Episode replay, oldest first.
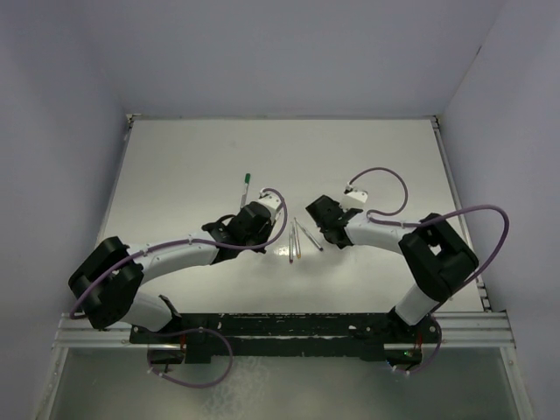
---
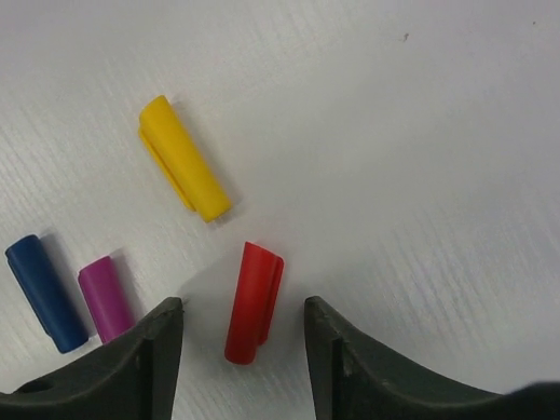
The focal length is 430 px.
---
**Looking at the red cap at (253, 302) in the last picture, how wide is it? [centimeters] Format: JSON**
{"result_cm": 1.4}

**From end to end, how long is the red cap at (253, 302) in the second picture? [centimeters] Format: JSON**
{"result_cm": 4.2}

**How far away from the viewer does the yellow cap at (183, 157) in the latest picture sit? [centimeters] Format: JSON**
{"result_cm": 13.4}

